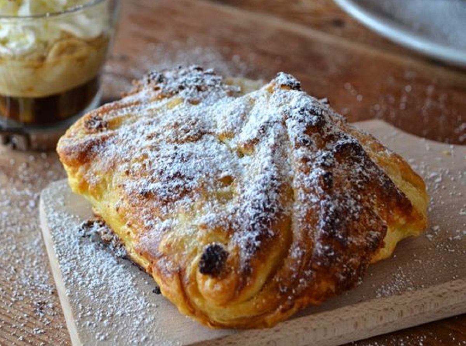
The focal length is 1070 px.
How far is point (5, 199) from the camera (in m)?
0.45
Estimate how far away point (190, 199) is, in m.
0.36
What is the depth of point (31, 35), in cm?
45.6
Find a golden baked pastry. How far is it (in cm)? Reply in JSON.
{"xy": [242, 192], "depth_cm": 35.6}
